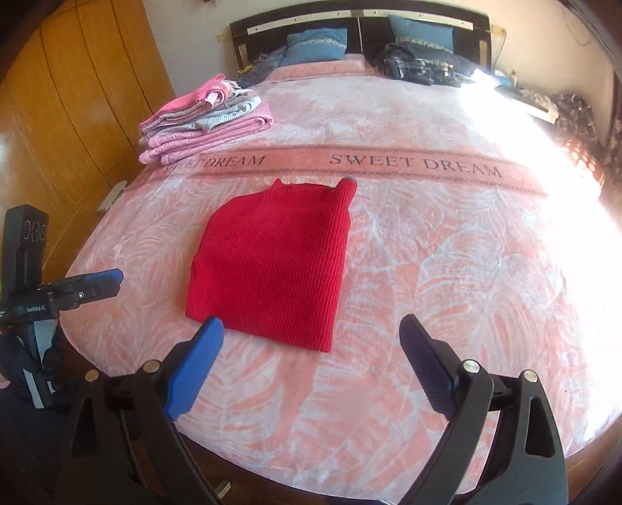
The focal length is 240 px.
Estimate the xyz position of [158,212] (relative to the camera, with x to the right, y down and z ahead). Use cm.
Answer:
(-40.1, -11.0, 52.0)

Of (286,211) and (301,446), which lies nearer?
(301,446)

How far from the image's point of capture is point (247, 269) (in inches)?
12.43

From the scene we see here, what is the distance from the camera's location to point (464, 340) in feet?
0.78

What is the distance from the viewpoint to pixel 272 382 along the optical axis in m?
0.26

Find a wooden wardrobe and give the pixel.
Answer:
[78, 97]

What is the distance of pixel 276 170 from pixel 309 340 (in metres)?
0.40

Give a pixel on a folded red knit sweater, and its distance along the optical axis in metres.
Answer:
(272, 260), 0.314 metres

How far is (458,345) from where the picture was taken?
238 mm

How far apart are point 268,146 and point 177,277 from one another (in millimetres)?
430

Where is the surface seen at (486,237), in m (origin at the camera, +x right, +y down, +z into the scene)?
(0.289, -0.029, 0.319)

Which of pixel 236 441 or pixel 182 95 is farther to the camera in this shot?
pixel 182 95

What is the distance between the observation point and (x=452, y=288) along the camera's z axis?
0.933 feet

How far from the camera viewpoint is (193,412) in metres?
0.23

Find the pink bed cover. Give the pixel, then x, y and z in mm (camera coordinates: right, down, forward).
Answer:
(447, 272), at (193, 25, 300)

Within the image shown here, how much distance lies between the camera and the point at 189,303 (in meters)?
0.29

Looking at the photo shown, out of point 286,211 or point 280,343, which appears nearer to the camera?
point 280,343

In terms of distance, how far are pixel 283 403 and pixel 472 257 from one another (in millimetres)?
331

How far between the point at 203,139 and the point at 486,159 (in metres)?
0.83

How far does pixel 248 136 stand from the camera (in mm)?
685
